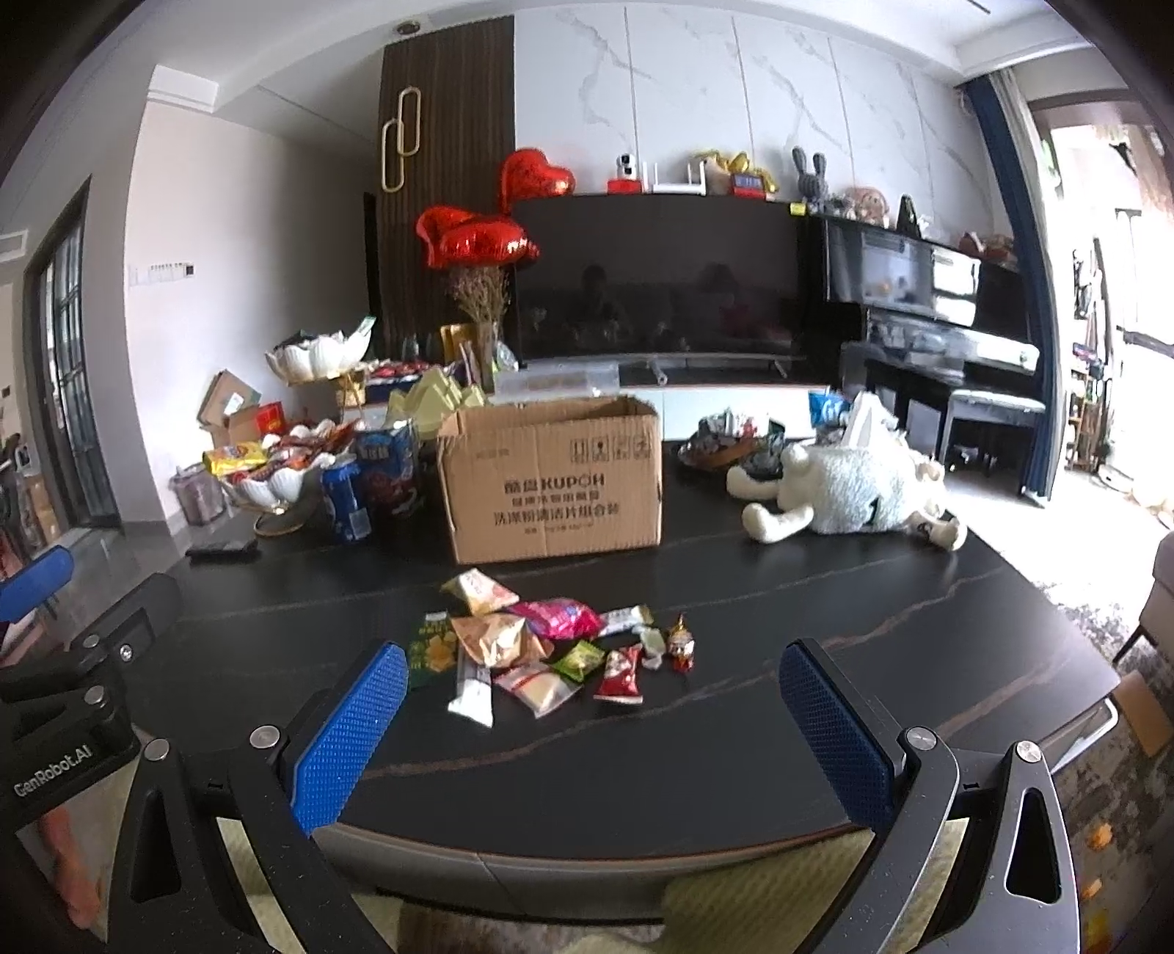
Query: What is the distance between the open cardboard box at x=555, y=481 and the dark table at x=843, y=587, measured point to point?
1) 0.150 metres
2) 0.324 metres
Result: 2
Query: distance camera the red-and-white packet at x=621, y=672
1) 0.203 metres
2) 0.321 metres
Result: 2
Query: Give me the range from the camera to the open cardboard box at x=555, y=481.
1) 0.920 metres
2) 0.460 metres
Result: 2
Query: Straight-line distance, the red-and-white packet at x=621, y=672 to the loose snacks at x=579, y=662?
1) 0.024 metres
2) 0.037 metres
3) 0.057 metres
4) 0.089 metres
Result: 2
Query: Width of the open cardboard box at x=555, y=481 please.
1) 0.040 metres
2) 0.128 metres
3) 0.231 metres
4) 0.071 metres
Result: 3
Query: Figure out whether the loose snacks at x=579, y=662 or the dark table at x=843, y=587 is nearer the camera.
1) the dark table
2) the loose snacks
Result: 2
